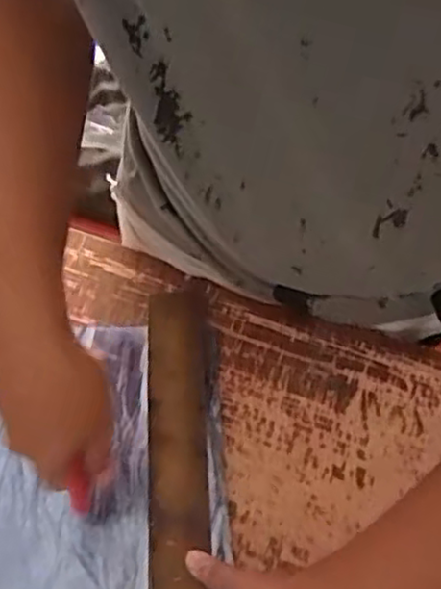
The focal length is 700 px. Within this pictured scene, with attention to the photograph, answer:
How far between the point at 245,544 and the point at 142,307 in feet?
0.747

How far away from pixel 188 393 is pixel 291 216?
246 mm

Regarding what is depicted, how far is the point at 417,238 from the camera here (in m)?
0.397

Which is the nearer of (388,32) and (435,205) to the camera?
(388,32)

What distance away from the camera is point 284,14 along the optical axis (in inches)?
10.73

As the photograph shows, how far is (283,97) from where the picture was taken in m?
0.310

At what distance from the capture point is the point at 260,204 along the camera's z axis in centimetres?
40.0

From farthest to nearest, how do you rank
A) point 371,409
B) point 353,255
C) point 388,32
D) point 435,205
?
point 371,409
point 353,255
point 435,205
point 388,32

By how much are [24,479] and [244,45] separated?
1.329ft

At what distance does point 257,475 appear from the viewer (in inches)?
22.23

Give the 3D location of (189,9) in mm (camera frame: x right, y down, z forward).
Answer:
(-12, -112, 285)

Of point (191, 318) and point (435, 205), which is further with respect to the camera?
point (191, 318)

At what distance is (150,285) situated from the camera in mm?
647

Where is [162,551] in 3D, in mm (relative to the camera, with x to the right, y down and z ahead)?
(-45, 202, 531)

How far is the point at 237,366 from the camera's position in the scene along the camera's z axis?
608 mm

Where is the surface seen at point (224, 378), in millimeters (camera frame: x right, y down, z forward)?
(3, 75, 601)

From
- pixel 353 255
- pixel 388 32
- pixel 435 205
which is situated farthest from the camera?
pixel 353 255

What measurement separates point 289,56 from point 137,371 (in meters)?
0.362

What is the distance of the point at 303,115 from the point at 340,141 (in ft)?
0.077

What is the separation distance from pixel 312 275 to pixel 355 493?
0.208 metres

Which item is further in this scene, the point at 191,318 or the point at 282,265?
the point at 191,318

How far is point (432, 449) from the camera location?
575mm

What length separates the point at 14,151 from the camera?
41.5 cm
